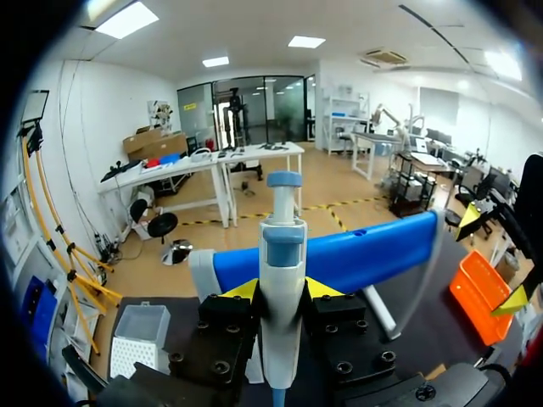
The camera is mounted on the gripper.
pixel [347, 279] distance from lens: 0.16 metres
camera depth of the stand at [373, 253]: 0.16 metres
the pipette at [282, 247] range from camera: 0.10 metres
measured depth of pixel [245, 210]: 2.17 metres
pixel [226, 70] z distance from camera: 3.92 metres
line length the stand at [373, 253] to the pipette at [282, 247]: 0.11 metres
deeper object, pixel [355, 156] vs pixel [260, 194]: pixel [355, 156]
